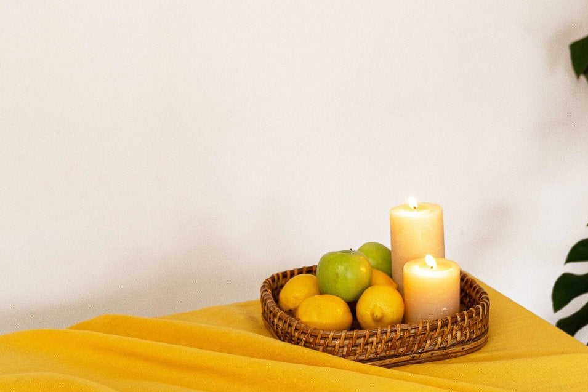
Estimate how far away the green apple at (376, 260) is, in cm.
125.5
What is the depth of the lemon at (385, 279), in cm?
120.1
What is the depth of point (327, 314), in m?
1.15
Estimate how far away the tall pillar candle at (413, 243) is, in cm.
121.0
